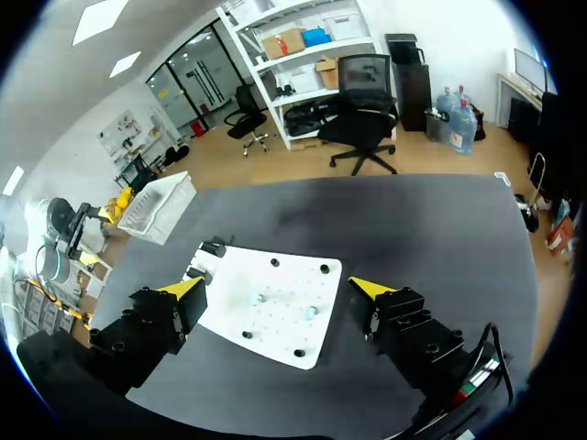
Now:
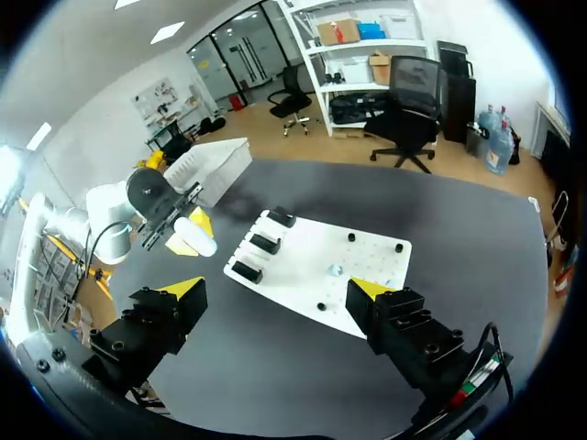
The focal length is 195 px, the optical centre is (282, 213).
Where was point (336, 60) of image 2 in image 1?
[285, 72]
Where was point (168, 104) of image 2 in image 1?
[132, 137]
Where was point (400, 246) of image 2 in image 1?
[325, 265]
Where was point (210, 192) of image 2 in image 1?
[159, 231]
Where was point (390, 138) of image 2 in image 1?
[345, 142]
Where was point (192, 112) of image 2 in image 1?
[156, 143]
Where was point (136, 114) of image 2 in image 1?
[102, 151]
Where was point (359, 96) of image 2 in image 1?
[311, 105]
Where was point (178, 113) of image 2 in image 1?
[142, 145]
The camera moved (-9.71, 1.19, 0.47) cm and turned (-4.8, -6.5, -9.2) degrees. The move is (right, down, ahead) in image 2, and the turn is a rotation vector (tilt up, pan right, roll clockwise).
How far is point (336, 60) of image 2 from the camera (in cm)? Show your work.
Match in image 1: (285, 72)
Lens distortion: too large to triangulate
Depth ≈ 154.5 cm
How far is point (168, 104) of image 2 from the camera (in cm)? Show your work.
Match in image 1: (132, 137)
Lens distortion: too large to triangulate
Depth ≈ 338.6 cm
